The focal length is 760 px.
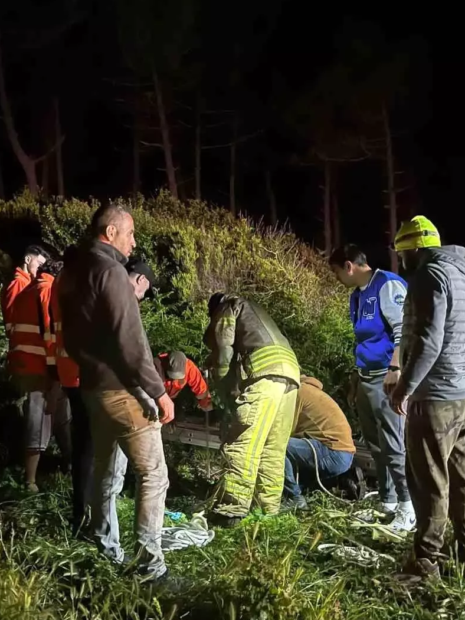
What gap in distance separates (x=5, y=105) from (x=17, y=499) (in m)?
13.8

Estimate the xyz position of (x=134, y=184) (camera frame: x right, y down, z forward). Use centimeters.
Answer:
(-290, -366, 2250)

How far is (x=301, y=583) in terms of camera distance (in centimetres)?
367

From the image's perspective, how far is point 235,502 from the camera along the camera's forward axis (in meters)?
4.77

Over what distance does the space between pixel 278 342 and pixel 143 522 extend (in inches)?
62.6

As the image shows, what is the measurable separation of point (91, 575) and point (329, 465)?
2061mm

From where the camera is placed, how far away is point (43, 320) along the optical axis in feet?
16.9

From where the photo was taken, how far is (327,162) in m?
22.2

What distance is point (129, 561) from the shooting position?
387 centimetres

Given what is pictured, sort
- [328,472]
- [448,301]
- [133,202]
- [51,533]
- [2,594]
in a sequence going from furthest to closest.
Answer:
[133,202] → [328,472] → [51,533] → [448,301] → [2,594]

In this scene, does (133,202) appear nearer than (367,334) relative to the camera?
No

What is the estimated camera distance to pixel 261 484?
4.88 meters

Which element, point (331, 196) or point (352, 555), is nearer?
point (352, 555)

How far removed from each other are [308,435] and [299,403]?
253mm

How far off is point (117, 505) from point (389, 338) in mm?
2145

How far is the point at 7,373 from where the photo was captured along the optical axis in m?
6.04

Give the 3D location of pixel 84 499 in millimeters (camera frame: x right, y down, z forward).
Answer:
(-885, 1136, 4418)

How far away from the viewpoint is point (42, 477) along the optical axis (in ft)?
18.5

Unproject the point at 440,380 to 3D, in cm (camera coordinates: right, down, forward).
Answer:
(102, 35, 373)

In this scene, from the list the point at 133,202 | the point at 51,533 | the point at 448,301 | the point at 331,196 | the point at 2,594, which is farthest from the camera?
the point at 331,196

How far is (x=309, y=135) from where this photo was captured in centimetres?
2028

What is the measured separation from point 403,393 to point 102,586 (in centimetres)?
175
